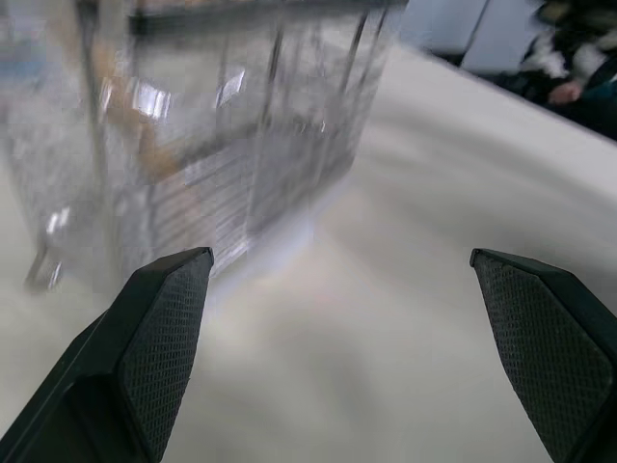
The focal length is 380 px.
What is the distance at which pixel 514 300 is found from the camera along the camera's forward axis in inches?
3.24

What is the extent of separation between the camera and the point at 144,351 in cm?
6.3

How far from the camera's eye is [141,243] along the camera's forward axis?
0.144 metres

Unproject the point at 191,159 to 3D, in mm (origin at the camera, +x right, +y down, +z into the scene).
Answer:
(-44, -28, 144)

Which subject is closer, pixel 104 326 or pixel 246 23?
pixel 104 326

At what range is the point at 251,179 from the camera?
0.188m

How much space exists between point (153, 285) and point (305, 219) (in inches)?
7.44

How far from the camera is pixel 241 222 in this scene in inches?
7.95

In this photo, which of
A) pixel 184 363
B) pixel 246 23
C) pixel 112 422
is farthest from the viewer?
pixel 246 23

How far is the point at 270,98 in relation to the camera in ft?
0.542

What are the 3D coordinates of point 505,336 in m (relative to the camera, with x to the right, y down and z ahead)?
(0.045, 0.023, 0.086)

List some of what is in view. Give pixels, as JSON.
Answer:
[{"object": "basket", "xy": [222, 125]}]

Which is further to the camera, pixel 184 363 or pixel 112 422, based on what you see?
pixel 184 363

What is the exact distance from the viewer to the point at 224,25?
0.115 metres

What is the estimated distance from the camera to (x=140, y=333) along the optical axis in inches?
2.43

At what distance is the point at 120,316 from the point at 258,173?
0.135 meters

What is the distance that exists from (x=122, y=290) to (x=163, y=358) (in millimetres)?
15

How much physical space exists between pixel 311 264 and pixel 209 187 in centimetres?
8.9
